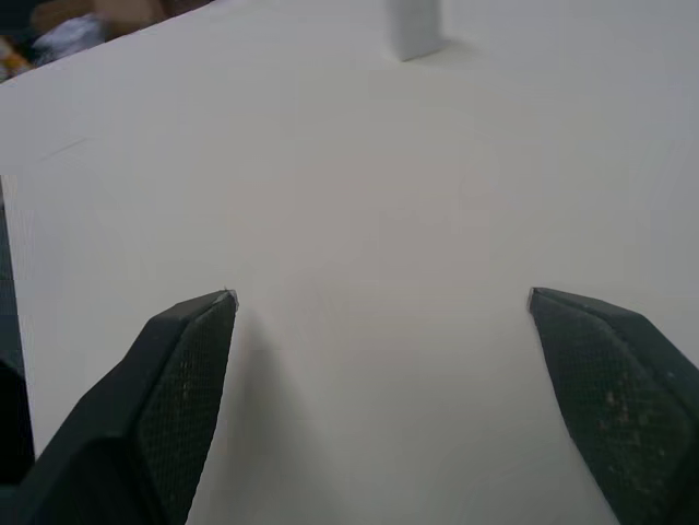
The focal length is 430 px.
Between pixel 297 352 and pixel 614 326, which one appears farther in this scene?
pixel 297 352

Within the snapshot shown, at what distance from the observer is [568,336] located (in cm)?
8.4

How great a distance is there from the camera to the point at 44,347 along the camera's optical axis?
124 millimetres

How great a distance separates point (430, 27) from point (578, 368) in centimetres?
17.9

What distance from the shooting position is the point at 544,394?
94 millimetres

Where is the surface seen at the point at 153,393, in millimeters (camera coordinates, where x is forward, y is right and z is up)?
(60, -28, -18)

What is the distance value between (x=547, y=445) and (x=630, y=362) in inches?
1.26

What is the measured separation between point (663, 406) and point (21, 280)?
180 mm

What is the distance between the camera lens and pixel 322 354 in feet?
0.346

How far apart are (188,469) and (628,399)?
0.071m

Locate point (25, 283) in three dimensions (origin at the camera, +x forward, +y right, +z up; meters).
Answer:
(0.145, -0.110, -0.007)

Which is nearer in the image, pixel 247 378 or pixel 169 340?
pixel 169 340

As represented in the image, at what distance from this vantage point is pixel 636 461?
0.064 metres

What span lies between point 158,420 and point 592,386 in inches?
2.81

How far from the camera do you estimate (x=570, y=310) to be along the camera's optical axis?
0.083 metres

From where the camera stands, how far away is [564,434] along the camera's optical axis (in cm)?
8.9

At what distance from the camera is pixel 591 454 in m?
0.075

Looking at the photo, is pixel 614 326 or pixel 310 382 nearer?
pixel 614 326

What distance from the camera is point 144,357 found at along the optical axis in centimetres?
6.6

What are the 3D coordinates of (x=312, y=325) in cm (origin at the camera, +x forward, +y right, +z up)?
(11.1, -0.9, -1.6)

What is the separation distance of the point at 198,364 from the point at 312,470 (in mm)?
34
